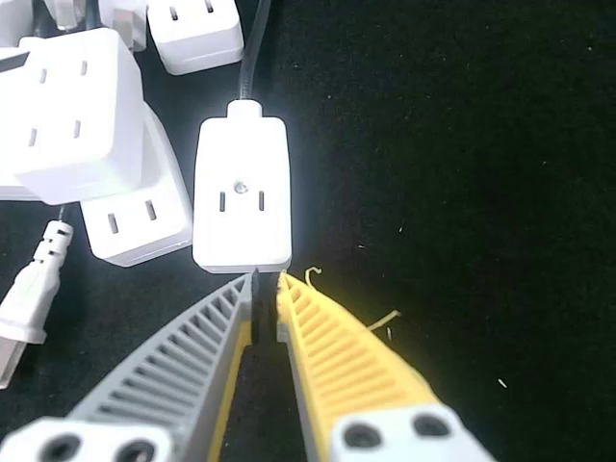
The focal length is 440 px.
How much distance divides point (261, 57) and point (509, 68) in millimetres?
100

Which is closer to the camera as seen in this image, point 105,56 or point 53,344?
point 105,56

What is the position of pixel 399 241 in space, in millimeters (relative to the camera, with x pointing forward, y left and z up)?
(157, -37, -5)

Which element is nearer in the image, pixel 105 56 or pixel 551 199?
pixel 105 56

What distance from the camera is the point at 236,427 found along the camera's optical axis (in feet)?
0.47

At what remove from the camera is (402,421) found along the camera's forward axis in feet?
0.24

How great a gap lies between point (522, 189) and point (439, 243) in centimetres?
3.8

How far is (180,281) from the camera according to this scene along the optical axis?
0.506 ft

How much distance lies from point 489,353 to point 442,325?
0.02 metres

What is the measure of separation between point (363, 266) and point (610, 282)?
0.09 metres

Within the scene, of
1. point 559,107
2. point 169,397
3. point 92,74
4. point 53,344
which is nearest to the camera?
point 169,397

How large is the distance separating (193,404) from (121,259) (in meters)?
0.08

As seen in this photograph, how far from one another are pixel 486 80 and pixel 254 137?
9.8 cm

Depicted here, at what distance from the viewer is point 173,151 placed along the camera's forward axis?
0.548 feet

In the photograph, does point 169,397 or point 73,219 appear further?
point 73,219

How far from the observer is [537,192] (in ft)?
0.53

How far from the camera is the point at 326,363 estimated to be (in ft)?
0.31

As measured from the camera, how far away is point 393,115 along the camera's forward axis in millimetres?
171

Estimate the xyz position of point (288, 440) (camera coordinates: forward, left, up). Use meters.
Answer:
(0.140, 0.003, -0.069)

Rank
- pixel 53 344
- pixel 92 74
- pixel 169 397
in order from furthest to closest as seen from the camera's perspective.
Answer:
pixel 53 344 → pixel 92 74 → pixel 169 397

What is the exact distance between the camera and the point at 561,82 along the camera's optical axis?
174 millimetres

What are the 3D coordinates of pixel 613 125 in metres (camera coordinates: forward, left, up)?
(0.168, -0.122, 0.039)

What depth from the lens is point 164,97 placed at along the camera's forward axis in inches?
6.84
